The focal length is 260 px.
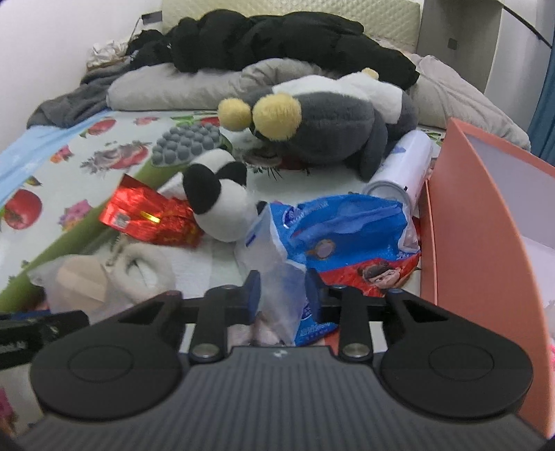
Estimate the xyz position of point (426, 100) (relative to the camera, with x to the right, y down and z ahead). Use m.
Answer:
(0.329, -0.262, 0.475)

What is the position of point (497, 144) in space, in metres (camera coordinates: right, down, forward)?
(0.249, -0.083, 0.211)

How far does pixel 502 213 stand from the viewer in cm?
10.4

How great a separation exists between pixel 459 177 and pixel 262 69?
410 mm

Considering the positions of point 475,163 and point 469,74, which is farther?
point 469,74

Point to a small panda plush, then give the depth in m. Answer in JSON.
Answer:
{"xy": [222, 204], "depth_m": 0.194}

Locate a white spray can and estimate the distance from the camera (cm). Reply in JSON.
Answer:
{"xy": [402, 170], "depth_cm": 25.1}

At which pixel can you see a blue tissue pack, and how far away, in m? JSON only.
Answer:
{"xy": [332, 229], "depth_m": 0.182}

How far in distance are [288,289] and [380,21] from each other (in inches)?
75.15

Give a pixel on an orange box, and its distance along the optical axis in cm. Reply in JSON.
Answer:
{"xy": [485, 249], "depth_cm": 11.4}

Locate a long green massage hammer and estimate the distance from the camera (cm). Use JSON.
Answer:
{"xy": [187, 143], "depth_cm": 28.1}

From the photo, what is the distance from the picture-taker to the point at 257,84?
45.5cm

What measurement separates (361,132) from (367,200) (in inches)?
4.55

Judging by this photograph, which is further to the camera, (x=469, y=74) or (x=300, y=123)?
(x=469, y=74)

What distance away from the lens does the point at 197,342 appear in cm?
6.5

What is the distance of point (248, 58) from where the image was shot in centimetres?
49.5

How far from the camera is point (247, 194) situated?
210 millimetres

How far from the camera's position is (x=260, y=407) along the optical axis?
0.042m

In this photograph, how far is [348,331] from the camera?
7.1 cm

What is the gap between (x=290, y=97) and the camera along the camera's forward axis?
236mm

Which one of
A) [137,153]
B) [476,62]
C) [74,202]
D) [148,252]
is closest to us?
[148,252]

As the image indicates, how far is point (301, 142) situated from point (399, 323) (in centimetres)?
22.2
